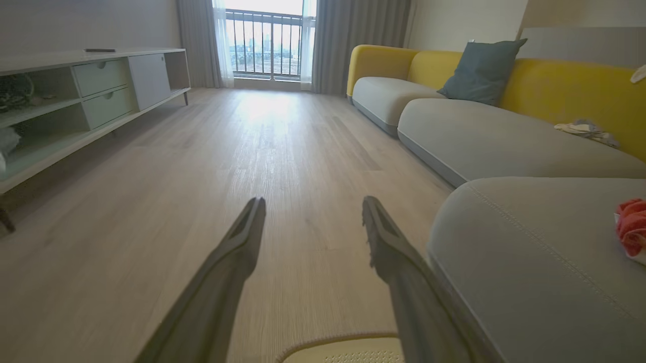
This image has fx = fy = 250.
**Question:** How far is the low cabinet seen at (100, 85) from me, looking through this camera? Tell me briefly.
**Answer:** Along the camera's viewing axis, the low cabinet seen at (100, 85) is 116.2 cm out.

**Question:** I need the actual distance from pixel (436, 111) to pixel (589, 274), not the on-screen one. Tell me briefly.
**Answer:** Measured point to point, pixel (436, 111) and pixel (589, 274) are 114.8 cm apart.

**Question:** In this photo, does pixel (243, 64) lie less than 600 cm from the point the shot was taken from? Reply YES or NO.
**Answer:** YES

